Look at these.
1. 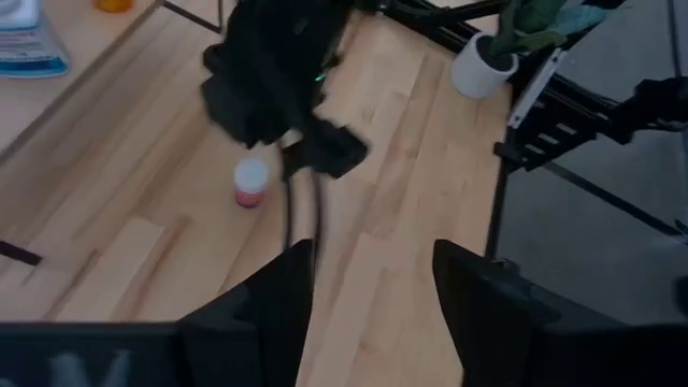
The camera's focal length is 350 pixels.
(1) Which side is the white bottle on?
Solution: Left.
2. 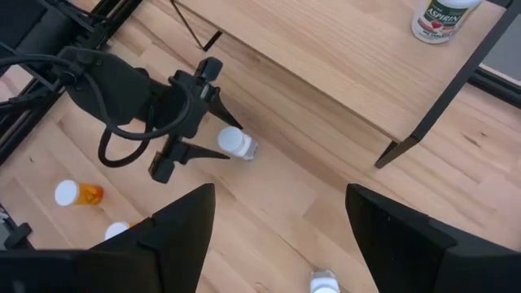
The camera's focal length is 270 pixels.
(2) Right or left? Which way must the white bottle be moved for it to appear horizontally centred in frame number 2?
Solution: Left.
